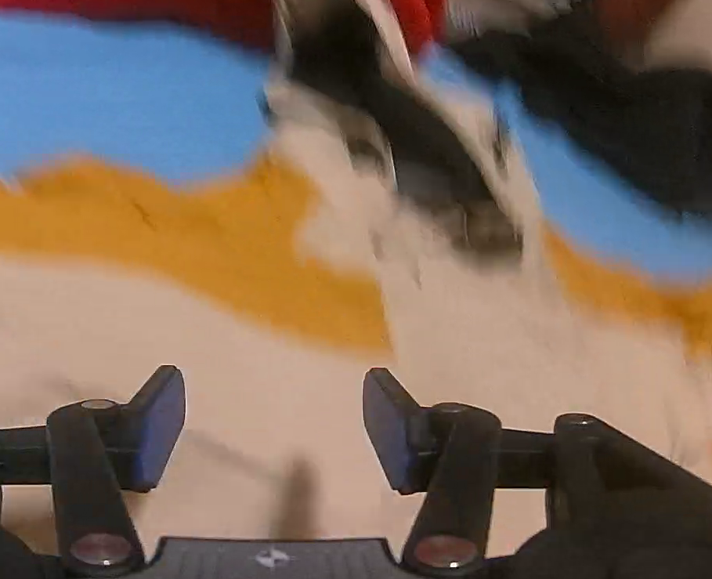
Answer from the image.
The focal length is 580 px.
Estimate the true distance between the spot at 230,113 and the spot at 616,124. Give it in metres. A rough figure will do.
Close to 0.70 metres.
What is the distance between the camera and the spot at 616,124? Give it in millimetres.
Approximately 889 millimetres.
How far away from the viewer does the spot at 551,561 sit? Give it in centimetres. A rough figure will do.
I'd say 6 centimetres.
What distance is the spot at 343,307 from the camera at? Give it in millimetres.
The spot at 343,307 sits about 308 millimetres away.
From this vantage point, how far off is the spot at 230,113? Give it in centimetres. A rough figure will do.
I'd say 46 centimetres.
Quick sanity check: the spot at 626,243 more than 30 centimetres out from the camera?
yes
